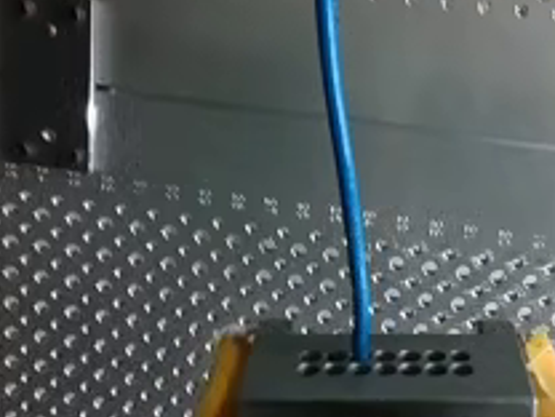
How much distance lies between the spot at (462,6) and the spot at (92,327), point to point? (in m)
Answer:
approx. 0.300 m
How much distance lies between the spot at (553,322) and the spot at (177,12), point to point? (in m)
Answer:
approx. 0.283 m
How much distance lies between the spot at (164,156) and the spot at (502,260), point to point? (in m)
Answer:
approx. 0.210 m
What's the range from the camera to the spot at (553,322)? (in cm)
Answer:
approx. 46.2 cm
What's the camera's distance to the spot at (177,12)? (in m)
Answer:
approx. 0.470 m
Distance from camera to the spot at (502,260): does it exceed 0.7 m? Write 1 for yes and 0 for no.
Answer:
0
